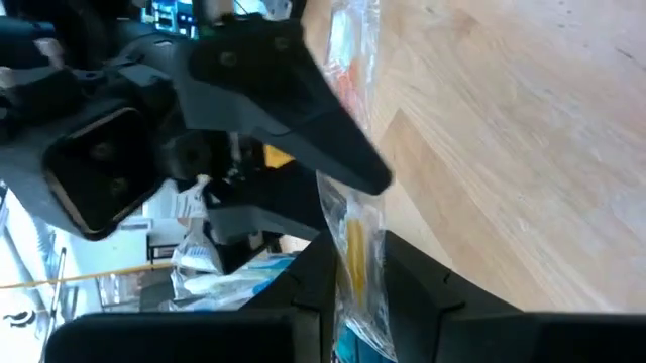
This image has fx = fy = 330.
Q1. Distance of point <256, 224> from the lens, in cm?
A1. Around 15.4 centimeters.

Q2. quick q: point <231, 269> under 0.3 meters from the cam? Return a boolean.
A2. True

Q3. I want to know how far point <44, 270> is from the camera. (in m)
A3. Around 4.282 meters.

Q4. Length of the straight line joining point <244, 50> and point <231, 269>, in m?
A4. Around 0.122 meters.

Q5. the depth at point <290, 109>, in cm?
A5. Around 11.3 centimeters.

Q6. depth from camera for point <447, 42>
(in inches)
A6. Around 10.2 inches.

